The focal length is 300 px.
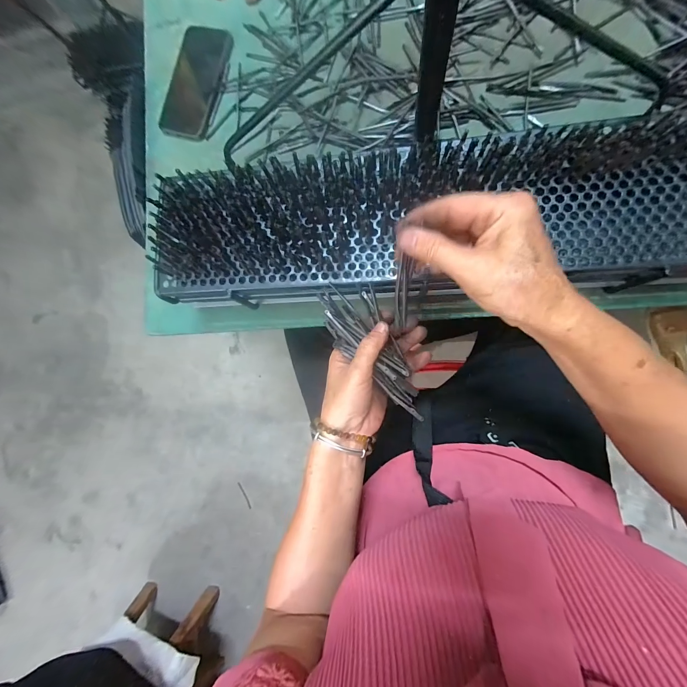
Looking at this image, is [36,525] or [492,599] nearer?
[492,599]

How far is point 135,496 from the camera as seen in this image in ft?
3.924

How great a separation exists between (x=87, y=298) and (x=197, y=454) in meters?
0.832

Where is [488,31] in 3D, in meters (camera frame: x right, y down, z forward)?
(0.188, -0.403, 0.387)

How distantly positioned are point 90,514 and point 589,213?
174.3 centimetres

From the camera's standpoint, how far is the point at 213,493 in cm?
110.5

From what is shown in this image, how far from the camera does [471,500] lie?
0.248 m

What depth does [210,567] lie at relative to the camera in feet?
3.566

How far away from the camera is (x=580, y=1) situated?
1.216 ft

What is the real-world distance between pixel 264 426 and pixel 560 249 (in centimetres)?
100.9

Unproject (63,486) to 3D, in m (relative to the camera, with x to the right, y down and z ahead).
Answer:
(-1.106, 0.567, 1.182)

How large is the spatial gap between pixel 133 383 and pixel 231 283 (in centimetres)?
110.5

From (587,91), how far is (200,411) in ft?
4.062

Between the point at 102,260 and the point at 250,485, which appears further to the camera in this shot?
the point at 102,260

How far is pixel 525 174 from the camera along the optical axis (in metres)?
0.287

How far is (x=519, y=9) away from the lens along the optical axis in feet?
1.244

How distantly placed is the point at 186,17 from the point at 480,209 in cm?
60.0

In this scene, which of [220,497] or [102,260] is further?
[102,260]

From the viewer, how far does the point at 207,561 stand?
1.088m

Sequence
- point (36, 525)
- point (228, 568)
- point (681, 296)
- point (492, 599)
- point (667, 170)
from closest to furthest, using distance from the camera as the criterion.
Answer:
1. point (492, 599)
2. point (667, 170)
3. point (681, 296)
4. point (228, 568)
5. point (36, 525)

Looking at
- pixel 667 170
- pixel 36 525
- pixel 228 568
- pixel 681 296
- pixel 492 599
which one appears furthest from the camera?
pixel 36 525

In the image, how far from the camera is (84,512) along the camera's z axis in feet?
3.887

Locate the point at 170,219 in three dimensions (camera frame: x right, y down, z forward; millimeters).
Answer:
(-188, -135, 324)
